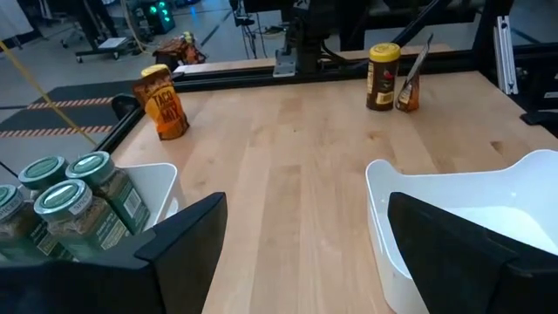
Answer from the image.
Next, the distance between the spot at [316, 15] and the spot at [49, 91]. Tell me briefly. A string stretched from the spot at [316, 15] to the spot at [49, 91] would measure 3968mm.
the depth at the spot at [502, 217]? Tell me briefly. From where the picture was taken, the spot at [502, 217] is about 313mm away.
Find the distance between the spot at [316, 15] and the camera. Tell me briefly. The spot at [316, 15] sits 544mm from the camera.
